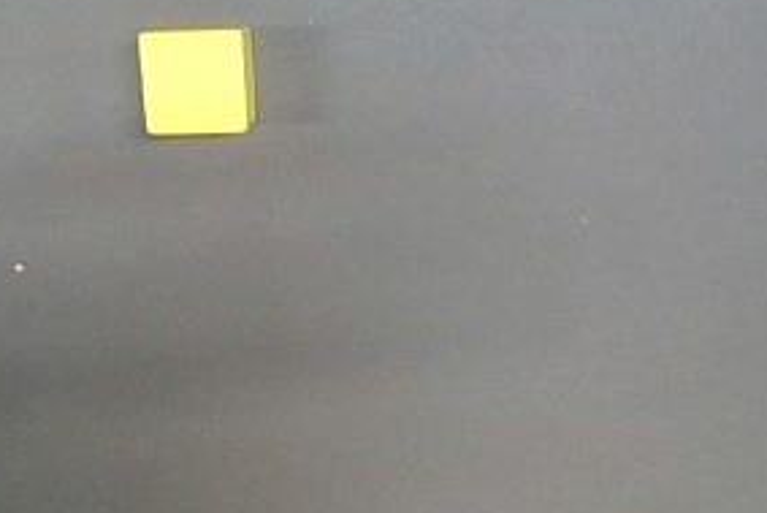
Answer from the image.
Is the breadth of the yellow block near (199, 77) smaller than 90 mm?
Answer:
yes
